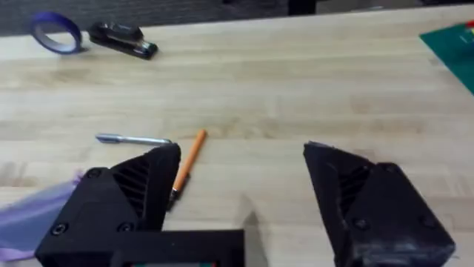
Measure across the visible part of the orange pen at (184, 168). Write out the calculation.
True span: about 13.0 cm
Edge pixels: (169, 202), (203, 129)
Span in pixels = sqrt((203 - 169)^2 + (202 - 129)^2) = 81 px
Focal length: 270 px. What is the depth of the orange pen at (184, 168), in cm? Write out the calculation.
Depth = focal length * true span / span in pixels = 270 * 13.0 / 81 = 43.3 cm
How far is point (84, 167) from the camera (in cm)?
46.8
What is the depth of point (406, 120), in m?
0.436
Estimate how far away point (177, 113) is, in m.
0.504
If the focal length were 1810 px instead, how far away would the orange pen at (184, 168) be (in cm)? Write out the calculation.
Depth = focal length * true span / span in pixels = 1810 * 13.0 / 81 = 290.5 cm
